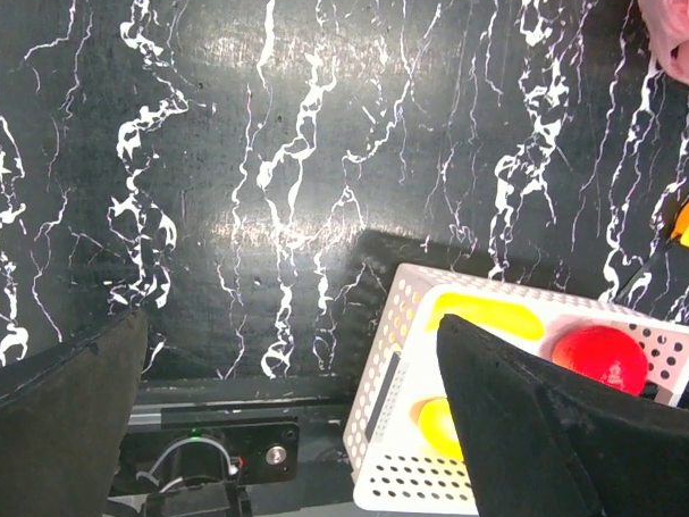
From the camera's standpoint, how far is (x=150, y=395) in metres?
0.42

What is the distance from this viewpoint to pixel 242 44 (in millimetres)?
356

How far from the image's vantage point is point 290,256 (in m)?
0.42

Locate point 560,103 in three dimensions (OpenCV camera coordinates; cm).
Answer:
(19.0, -13.7, 45.4)

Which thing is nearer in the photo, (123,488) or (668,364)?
(123,488)

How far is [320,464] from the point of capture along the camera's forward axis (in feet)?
1.62

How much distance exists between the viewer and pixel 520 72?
432mm

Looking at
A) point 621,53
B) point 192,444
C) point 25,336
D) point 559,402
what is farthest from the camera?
point 621,53

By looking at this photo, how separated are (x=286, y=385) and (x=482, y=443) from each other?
0.36m

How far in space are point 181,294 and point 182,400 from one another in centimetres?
10.2

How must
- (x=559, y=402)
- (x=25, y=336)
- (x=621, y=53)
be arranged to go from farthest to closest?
(x=621, y=53)
(x=25, y=336)
(x=559, y=402)

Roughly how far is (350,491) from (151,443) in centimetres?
21.5

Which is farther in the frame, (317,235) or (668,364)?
(668,364)

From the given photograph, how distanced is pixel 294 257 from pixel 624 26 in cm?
35.1

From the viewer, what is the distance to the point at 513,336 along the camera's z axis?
49.0 cm

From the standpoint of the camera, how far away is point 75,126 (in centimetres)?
33.6

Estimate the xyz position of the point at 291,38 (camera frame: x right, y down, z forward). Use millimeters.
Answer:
(-41, -165, 365)

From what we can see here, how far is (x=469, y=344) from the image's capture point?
12.5cm

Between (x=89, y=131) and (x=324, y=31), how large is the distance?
0.19 m

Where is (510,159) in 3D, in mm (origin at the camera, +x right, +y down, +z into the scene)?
(147, -88, 455)

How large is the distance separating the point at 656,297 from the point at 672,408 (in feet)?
1.82

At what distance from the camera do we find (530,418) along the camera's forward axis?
9.3 centimetres
